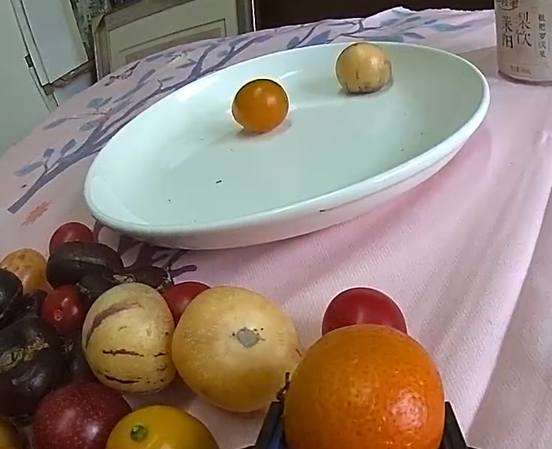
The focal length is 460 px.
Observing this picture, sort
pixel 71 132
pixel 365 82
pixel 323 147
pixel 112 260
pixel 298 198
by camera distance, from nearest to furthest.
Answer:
pixel 112 260, pixel 298 198, pixel 323 147, pixel 365 82, pixel 71 132

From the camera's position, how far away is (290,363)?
14.6cm

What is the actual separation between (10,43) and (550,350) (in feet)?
5.364

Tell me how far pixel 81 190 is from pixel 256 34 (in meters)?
0.368

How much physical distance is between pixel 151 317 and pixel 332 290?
7.6 cm

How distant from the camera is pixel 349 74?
32.9 cm

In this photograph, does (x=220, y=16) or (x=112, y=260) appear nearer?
(x=112, y=260)

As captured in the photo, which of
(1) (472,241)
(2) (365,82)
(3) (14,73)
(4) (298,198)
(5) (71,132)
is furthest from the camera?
(3) (14,73)

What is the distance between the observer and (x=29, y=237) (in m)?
0.329

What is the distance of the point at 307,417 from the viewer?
93 millimetres

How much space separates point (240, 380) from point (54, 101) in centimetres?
160.2

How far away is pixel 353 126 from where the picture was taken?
0.976 ft

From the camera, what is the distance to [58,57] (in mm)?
1427

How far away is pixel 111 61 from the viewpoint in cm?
146.5

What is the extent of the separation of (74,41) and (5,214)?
4.405ft

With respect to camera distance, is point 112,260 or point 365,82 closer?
point 112,260

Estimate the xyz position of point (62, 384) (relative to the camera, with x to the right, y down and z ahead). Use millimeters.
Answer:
(-79, 53, 147)

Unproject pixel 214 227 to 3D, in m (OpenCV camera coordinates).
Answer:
(-0.025, 0.001, 0.188)

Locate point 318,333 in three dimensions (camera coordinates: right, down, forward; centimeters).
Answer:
(1.6, 4.2, 17.3)

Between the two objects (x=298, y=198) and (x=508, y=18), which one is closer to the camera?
(x=298, y=198)

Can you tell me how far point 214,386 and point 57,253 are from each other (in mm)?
123

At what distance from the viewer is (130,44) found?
4.621 ft

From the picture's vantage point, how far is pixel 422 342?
0.507 feet
